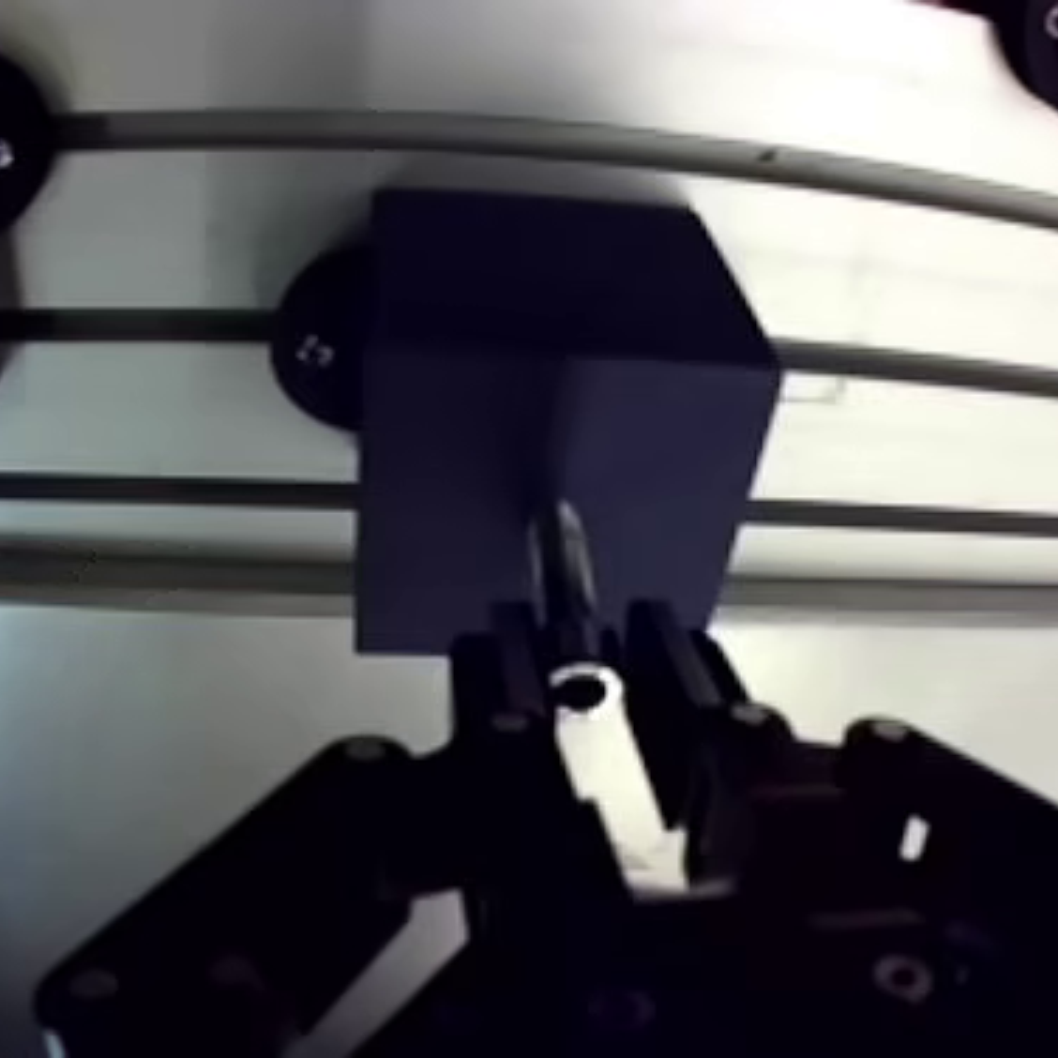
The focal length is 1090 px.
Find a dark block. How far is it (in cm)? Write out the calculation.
Pixel: (572, 364)
Opposite edges: (367, 420), (764, 431)
Size in pixels = √((764 - 367)² + (431 - 420)²) = 397 px
Real size ≈ 7.2 cm
Distance = focal length × real size / size in pixels = 1090 × 7.2 / 397 = 19.8 cm
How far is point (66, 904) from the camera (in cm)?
40.2
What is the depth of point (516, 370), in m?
0.181
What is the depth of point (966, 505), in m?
0.286
